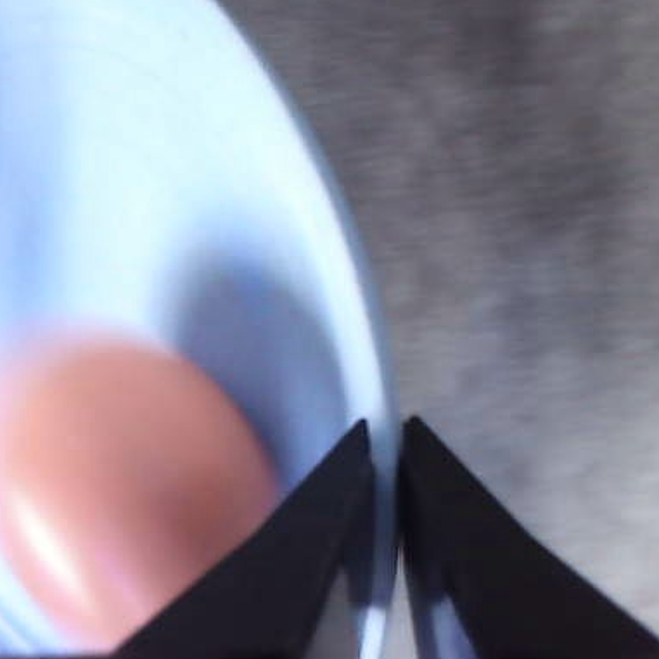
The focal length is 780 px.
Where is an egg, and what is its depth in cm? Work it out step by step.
Location: (127, 473)
Opposite edges: (1, 547), (208, 378)
Span in the image = sqrt((208 - 1)^2 + (547 - 378)^2) = 267 px
Real span: about 5.1 cm
Distance from the camera = focal length * real span / span in the image = 780 * 5.1 / 267 = 14.9 cm
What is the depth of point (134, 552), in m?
0.14
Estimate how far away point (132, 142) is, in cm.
15.7
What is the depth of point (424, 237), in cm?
19.2
